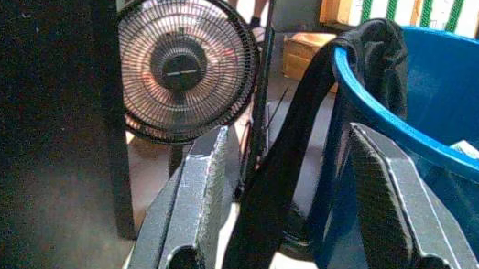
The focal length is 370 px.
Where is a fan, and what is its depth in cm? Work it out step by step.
Pixel: (189, 48)
Endpoints: (127, 4), (228, 123)
Apparent size = √((228 − 127)² + (123 − 4)²) = 156 px
True size ≈ 31.0 cm
Distance from the camera = focal length × true size ÷ apparent size = 370 × 31.0 ÷ 156 = 73.5 cm
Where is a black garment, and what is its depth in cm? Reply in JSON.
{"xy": [376, 47], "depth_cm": 43.6}
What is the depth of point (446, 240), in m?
0.069
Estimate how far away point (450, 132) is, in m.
0.531
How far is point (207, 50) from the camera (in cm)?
72.9
